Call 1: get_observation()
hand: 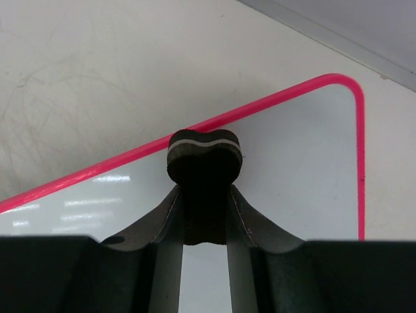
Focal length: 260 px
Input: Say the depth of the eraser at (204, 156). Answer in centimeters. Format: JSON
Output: {"result_cm": 13.4}
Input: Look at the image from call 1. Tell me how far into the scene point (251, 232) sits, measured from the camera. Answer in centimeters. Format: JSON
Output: {"result_cm": 8.0}
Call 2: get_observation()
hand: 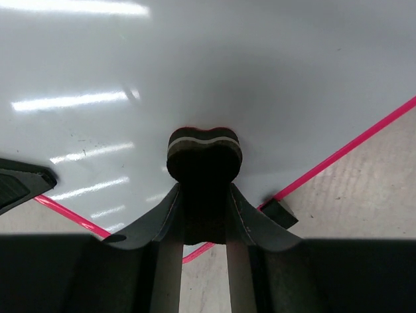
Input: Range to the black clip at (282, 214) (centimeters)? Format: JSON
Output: {"result_cm": 17.7}
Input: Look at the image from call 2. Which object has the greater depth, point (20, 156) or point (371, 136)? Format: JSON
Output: {"result": "point (371, 136)"}
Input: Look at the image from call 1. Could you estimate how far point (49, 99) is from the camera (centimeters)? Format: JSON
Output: {"result_cm": 36.2}
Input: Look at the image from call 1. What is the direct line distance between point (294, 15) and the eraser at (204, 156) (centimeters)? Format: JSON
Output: {"result_cm": 32.6}
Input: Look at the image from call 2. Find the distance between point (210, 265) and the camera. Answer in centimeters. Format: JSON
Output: {"result_cm": 22.8}
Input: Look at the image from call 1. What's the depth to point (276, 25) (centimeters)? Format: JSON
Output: {"result_cm": 35.8}
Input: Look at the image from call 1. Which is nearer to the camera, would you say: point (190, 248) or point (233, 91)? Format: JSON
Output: {"result": "point (190, 248)"}
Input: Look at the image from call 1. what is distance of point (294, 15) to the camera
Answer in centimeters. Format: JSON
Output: {"result_cm": 36.2}
